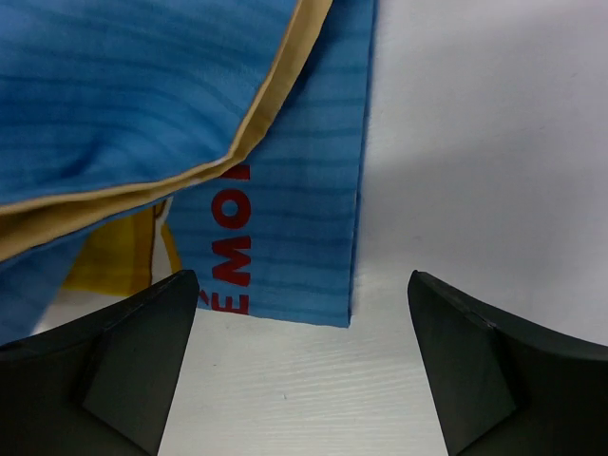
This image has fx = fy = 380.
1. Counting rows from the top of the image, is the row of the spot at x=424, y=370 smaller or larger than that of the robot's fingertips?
Larger.
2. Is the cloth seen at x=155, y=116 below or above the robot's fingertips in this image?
Above.
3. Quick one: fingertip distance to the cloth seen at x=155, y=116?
About 0.092 m.
